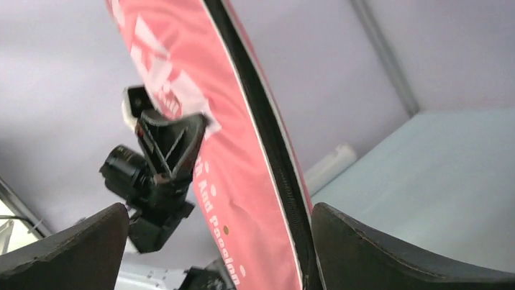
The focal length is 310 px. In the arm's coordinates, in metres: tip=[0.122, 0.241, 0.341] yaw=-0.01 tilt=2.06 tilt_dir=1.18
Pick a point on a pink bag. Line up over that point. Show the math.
Pink bag: at (233, 175)
Going straight down, the gripper lands: below the picture
Error right in the picture ~ 0.000 m
Error up in the picture ~ 0.115 m
Picture right, in the arm's axes = (cos(yaw), sin(yaw)) = (cos(-0.01), sin(-0.01)) = (1.000, -0.010)
Picture up, in the arm's axes = (-sin(yaw), cos(yaw)) = (0.010, 1.000)
Move = error right * picture right + error up * picture up = 0.000 * (1.000, -0.010) + 0.115 * (0.010, 1.000) = (0.001, 0.115) m
New position = tip + move = (0.122, 0.241) + (0.001, 0.115) = (0.123, 0.356) m
Distance to move = sqrt(0.001**2 + 0.115**2) = 0.115 m
Lined up before the move (within 0.02 m)? 0.115 >= 0.02, so no
